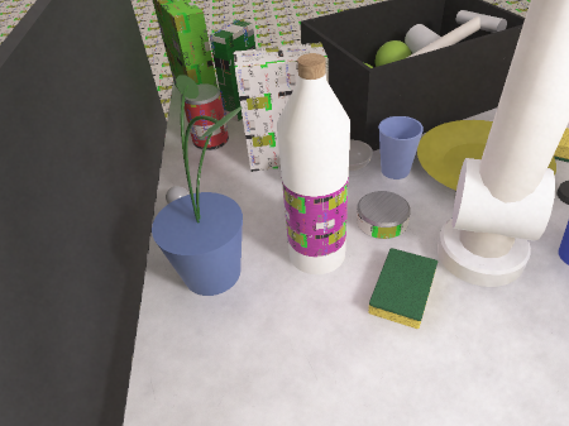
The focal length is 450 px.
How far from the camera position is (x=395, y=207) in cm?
71.3

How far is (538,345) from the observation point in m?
0.558

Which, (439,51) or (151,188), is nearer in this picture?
(439,51)

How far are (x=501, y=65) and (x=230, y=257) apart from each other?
2.228 feet

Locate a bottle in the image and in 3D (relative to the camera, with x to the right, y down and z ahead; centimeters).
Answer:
[314, 170], at (3.5, -5.1, 53.6)

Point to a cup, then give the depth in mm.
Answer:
[398, 149], 764 mm

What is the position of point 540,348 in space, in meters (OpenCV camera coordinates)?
(0.326, 0.172, 0.555)

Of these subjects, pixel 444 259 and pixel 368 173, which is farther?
pixel 368 173

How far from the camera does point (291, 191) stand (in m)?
0.576

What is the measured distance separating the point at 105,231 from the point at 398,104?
21.85 inches

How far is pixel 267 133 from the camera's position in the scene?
81.0cm

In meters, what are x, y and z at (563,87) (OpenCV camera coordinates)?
(0.271, -0.122, 0.433)

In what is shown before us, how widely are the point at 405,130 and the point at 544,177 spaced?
0.298 meters

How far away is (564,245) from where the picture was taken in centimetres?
64.1

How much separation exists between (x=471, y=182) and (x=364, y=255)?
0.651ft

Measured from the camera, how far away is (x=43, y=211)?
0.516 m

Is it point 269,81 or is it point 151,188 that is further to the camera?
point 151,188

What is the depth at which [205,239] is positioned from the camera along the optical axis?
0.586m

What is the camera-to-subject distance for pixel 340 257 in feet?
2.189

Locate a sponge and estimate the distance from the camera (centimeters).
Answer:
(402, 287), 60.9 centimeters
